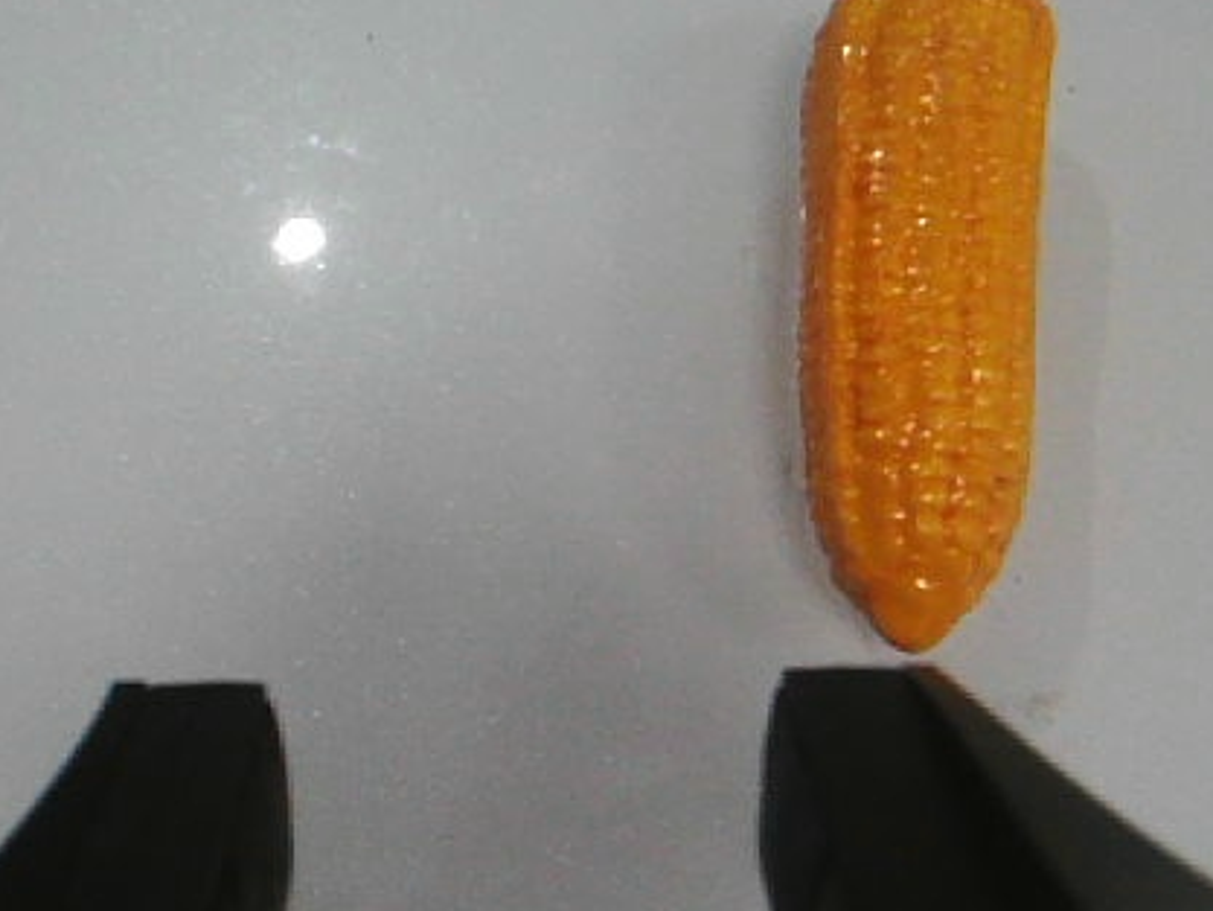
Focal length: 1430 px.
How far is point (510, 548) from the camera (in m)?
0.288
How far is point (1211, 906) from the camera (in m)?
0.079
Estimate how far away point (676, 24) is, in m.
0.333
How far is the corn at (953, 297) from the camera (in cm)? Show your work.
Actual size ≈ 4.0 cm
Edge pixels: (805, 290), (1034, 302)
Size in the image = √((1034 − 805)² + (302 − 290)²) = 229 px
Distance = focal length × actual size / size in the image = 1430 × 4.0 / 229 = 25.0 cm
